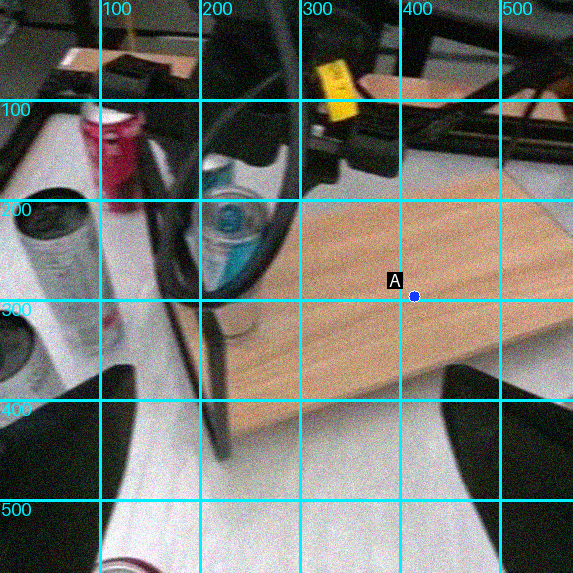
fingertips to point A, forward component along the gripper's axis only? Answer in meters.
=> 0.363 m
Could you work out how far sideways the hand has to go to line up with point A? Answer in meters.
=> Right 0.151 m
